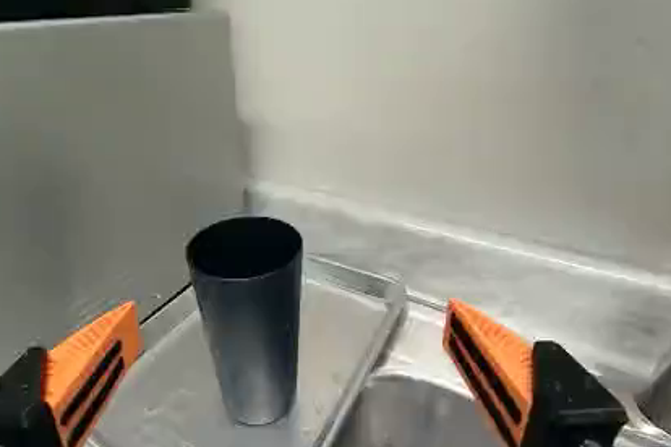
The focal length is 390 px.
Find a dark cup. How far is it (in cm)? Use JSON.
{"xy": [250, 319], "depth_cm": 27.4}
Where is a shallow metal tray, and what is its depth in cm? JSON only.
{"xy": [162, 441], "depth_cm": 33.7}
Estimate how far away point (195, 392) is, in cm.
38.2
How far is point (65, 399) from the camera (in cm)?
12.1
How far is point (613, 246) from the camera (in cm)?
38.7
